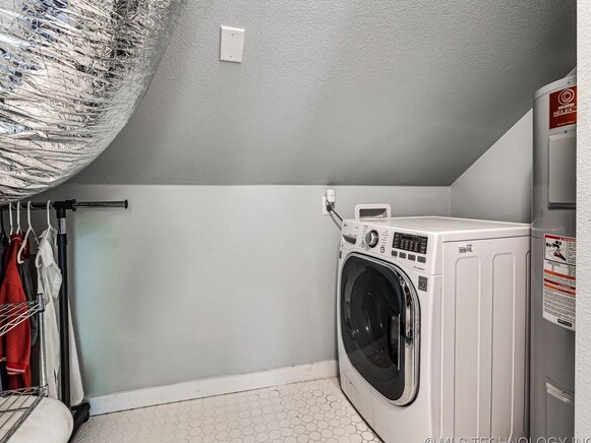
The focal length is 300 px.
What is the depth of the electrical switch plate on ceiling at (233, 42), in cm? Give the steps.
Endpoints: (232, 27), (232, 62)
Actual size ~ 12.1 cm
Apparent size = 62 - 27 = 35 px
Depth = focal length * actual size / apparent size = 300 * 12.1 / 35 = 103.7 cm
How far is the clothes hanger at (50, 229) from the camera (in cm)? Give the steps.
Endpoints: (50, 200), (48, 241)
Actual size ~ 16.6 cm
Apparent size = sqrt((50 - 48)**2 + (241 - 200)**2) = 41 px
Depth = focal length * actual size / apparent size = 300 * 16.6 / 41 = 121.5 cm
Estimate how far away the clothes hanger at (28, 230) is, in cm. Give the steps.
Endpoints: (30, 201), (18, 264)
Actual size ~ 25.0 cm
Apparent size = sqrt((30 - 18)**2 + (264 - 201)**2) = 64 px
Depth = focal length * actual size / apparent size = 300 * 25.0 / 64 = 117.2 cm
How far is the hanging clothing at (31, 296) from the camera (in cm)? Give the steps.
Endpoints: (26, 254), (32, 345)
Actual size ~ 36.7 cm
Apparent size = sqrt((32 - 26)**2 + (345 - 254)**2) = 91 px
Depth = focal length * actual size / apparent size = 300 * 36.7 / 91 = 121.0 cm
